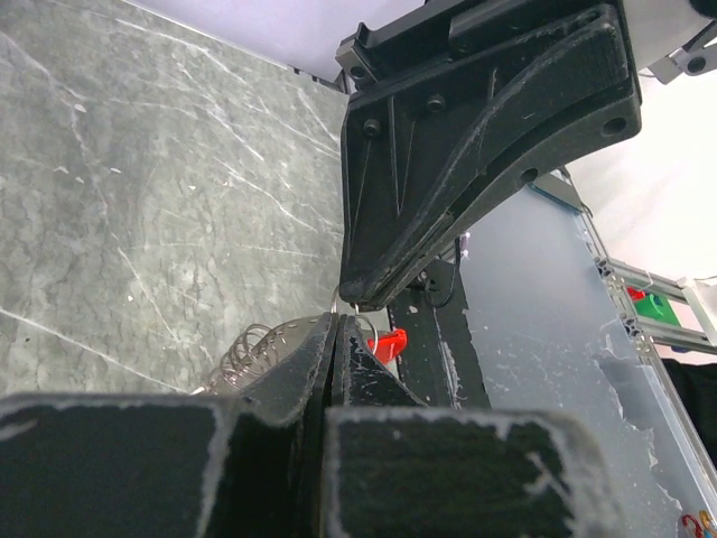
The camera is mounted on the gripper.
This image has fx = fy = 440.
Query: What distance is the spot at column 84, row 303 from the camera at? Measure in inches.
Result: 12.7 inches from the camera.
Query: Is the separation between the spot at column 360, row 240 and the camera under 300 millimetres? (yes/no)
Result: yes
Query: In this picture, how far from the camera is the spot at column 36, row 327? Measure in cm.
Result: Depth: 29.9 centimetres.
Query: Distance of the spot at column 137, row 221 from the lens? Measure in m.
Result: The depth is 0.378 metres.
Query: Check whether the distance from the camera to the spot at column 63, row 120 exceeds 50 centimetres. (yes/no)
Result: no
